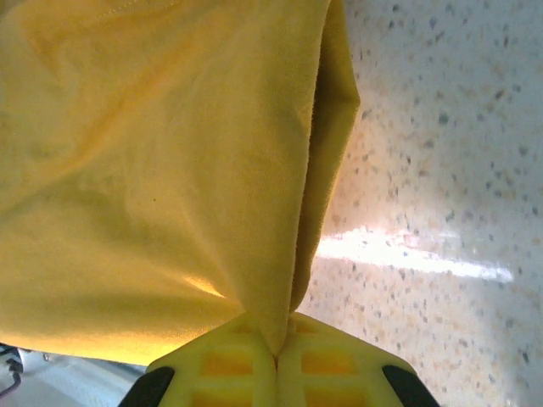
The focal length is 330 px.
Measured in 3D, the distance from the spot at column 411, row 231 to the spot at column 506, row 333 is 55 millimetres.
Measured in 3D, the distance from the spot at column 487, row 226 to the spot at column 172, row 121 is 139 millimetres.
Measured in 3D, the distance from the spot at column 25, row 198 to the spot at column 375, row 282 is 211 millimetres.
